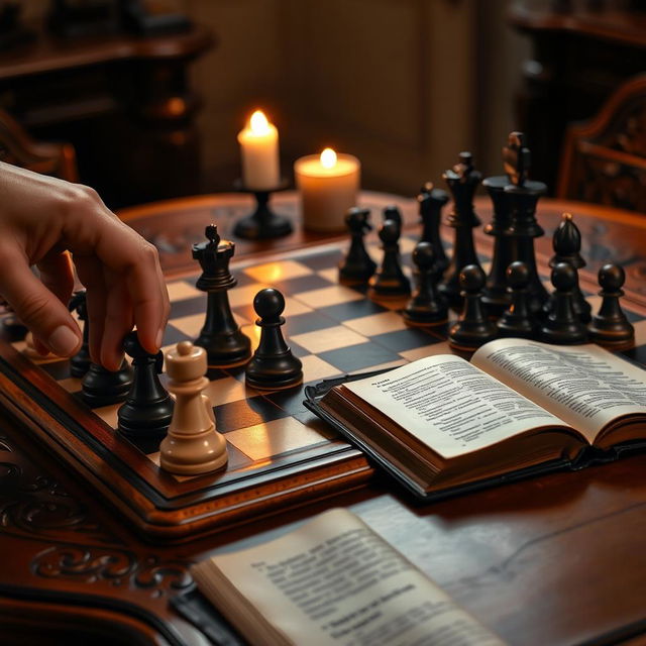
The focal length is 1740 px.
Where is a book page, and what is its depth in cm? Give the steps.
Location: (451, 405)
Edge pixels: (344, 385), (562, 425)
Apparent span = √((562 - 344)² + (425 - 385)²) = 222 px
Physical span ≈ 13.0 cm
Distance = focal length · physical span / apparent span = 1740 · 13.0 / 222 = 101.9 cm
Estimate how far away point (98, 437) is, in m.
1.031
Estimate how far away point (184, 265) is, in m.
1.371
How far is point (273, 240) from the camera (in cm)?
144.6
